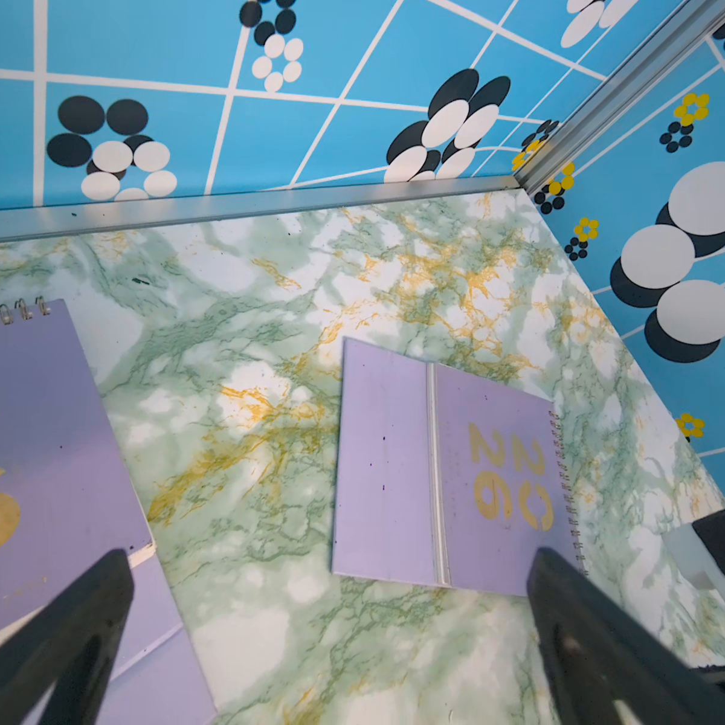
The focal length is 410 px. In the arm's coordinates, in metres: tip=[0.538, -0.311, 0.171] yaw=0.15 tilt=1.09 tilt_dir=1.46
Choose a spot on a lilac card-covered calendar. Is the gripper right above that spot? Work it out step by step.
Lilac card-covered calendar: at (454, 499)
Going straight down, the gripper lands at: (197, 592)
Offset right in the image ≈ 0.180 m
Offset up in the image ≈ 0.058 m
Image right, in the arm's axes = (cos(yaw), sin(yaw)) = (cos(0.15), sin(0.15)) = (0.989, 0.149)
Image up, in the arm's axes = (-sin(yaw), cos(yaw)) = (-0.149, 0.989)
Move = offset right × image right + offset up × image up = 0.180 × (0.989, 0.149) + 0.058 × (-0.149, 0.989) = (0.169, 0.084) m
New position = tip + move = (0.538, -0.311) + (0.169, 0.084) = (0.707, -0.227) m
Distance to move = √(0.169² + 0.084²) = 0.189 m
Lined up (within 0.02 m)? 0.189 ≥ 0.02, so no
